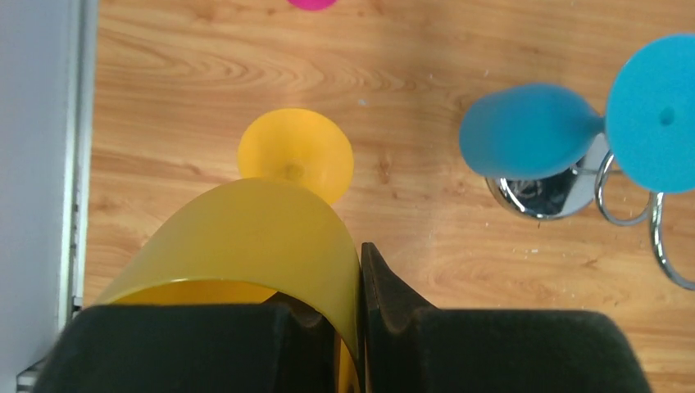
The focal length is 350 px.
camera-nearest of the surface at (475, 175) and the surface at (656, 96): The surface at (656, 96).
lens-to-surface at (109, 50) distance: 370 millimetres.
sensor-to-surface at (138, 31) distance: 369 millimetres.
camera-nearest of the surface at (553, 113) and the surface at (626, 17): The surface at (553, 113).
sensor-to-surface at (224, 133) distance: 387 millimetres.
the surface at (138, 31) ↔ the surface at (553, 113) distance: 404 millimetres.
the surface at (656, 96) → the surface at (626, 17) length: 330 millimetres.
